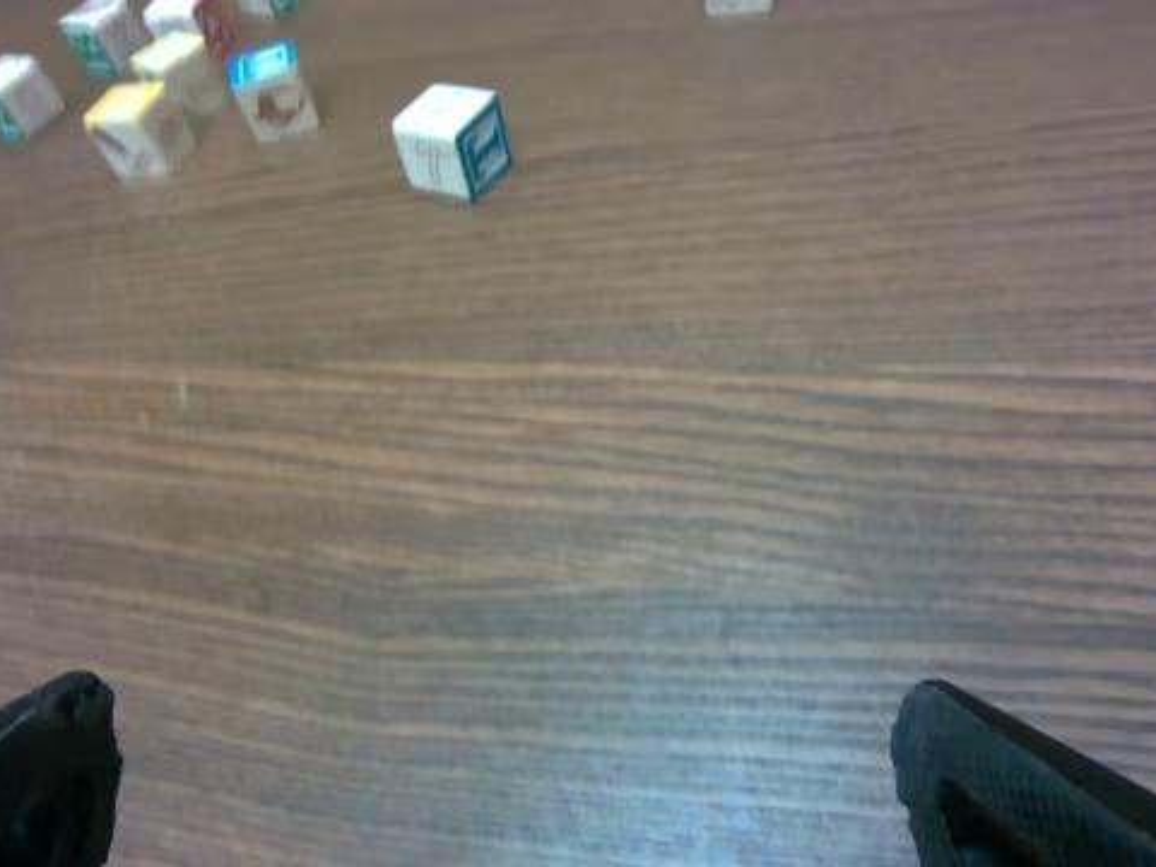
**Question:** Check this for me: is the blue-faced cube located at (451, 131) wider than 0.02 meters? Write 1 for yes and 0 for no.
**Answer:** 1

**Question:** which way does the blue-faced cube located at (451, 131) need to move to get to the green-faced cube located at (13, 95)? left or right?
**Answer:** Left

